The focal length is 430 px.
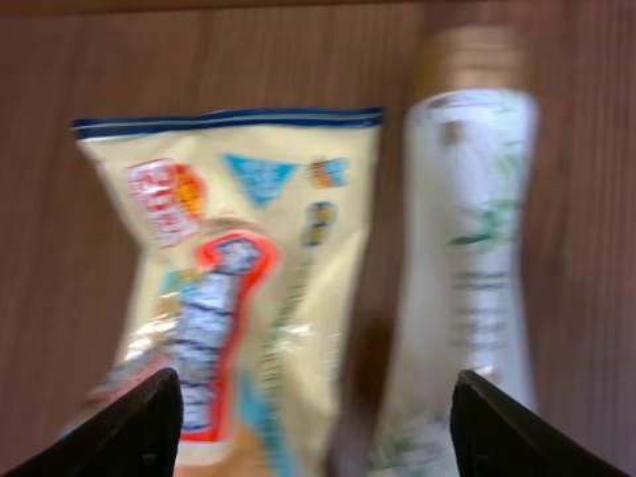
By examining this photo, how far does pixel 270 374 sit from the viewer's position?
18.8 cm

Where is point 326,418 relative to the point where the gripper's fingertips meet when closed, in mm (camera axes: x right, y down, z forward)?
(5, 45, 95)

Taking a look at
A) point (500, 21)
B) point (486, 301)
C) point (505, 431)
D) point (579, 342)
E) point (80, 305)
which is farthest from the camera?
point (80, 305)

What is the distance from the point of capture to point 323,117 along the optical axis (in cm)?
20.9

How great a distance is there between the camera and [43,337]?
0.764ft

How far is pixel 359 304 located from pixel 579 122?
13.0 cm

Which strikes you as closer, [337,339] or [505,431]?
[505,431]

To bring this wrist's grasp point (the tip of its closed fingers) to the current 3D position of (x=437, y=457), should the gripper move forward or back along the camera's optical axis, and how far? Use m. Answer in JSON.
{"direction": "forward", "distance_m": 0.062}

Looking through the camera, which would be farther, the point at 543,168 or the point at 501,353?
the point at 543,168

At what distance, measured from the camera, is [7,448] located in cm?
22.6

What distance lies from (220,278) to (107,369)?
8.8 cm

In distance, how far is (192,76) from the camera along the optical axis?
0.795 feet

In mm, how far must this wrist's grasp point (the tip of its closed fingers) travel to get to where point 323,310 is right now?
101

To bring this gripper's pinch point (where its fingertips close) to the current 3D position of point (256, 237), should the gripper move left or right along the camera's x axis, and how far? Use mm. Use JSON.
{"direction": "left", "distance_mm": 26}

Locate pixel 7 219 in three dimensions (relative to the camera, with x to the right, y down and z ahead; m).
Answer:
(-0.184, -0.011, 0.251)

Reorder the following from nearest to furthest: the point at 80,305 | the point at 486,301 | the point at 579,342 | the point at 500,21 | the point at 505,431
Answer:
the point at 505,431 < the point at 486,301 < the point at 579,342 < the point at 500,21 < the point at 80,305

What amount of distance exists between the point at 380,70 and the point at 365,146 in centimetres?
4.4

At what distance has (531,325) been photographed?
185 mm

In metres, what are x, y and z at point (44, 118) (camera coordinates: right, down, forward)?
(-0.167, -0.073, 0.258)

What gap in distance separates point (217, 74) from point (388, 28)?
9.6cm

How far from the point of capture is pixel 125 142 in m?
0.201

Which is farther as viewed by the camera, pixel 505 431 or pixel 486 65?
pixel 486 65

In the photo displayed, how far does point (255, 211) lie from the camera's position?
0.632 ft

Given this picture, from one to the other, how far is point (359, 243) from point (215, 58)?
0.443 feet

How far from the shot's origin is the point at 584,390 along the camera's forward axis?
177 mm

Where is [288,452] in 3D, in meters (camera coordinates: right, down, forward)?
(-0.013, 0.090, 0.181)

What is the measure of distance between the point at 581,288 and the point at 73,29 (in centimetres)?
31.7
